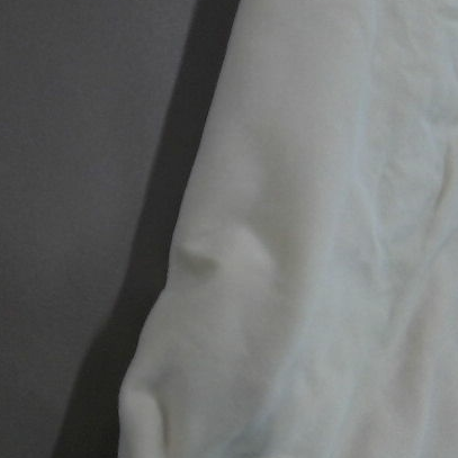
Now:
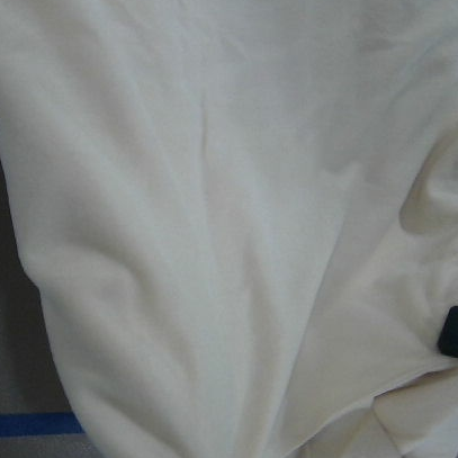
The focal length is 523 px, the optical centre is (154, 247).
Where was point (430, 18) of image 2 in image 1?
out of view
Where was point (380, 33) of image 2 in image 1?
out of view
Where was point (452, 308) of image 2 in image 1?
out of view
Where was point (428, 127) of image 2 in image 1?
out of view
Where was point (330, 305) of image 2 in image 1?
out of view
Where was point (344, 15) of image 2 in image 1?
out of view
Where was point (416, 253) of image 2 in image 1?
out of view
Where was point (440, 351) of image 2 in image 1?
out of view
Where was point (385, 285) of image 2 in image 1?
out of view
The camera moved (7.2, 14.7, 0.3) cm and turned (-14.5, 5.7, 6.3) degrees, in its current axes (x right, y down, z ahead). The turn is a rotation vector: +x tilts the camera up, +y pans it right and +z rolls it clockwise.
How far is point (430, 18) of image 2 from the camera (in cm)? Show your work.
Same point in image 1: out of view, so can't triangulate
Depth by eye ~ 29.0 cm
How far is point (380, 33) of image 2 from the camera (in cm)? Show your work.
Same point in image 1: out of view, so can't triangulate
Depth by eye ~ 28.0 cm
